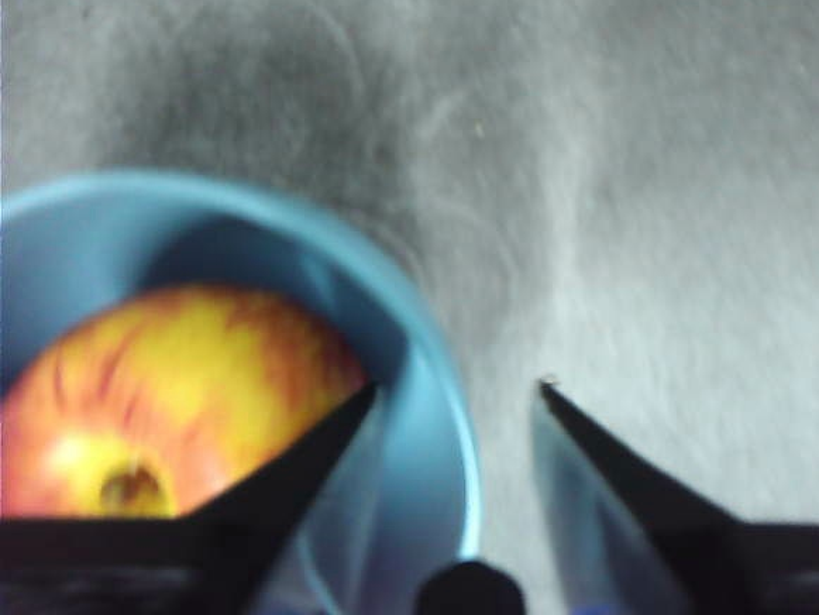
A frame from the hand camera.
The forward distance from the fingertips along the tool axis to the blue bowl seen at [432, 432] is 1 centimeter.
